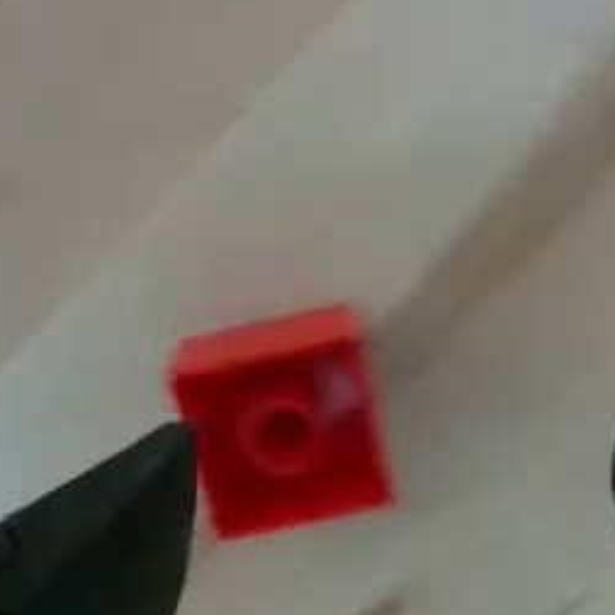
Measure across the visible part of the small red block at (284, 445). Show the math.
Actual size ~ 3.6 cm
Opposite edges: (258, 321), (301, 523)
Size in pixels = sqrt((301 - 258)**2 + (523 - 321)**2) = 207 px
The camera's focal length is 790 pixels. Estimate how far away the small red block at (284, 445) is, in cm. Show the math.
Distance from the camera = focal length * actual size / size in pixels = 790 * 3.6 / 207 = 13.7 cm
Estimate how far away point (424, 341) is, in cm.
15.0
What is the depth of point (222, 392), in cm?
13.2
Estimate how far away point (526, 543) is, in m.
0.163
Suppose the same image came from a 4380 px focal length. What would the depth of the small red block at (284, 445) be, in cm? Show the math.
Distance from the camera = focal length * actual size / size in pixels = 4380 * 3.6 / 207 = 76.2 cm
